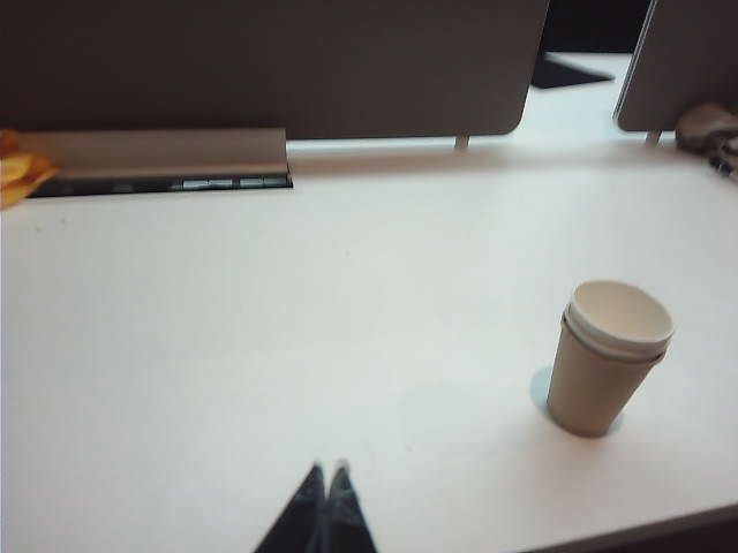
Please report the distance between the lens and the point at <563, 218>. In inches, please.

Roughly 29.5 inches.

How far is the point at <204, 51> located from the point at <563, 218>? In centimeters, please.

It comes to 56.0 centimeters.

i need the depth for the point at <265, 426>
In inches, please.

Close to 16.5 inches.

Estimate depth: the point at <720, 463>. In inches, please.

Around 16.5 inches.

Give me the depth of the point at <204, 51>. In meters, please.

Looks like 0.740 meters.

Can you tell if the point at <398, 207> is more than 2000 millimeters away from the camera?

no

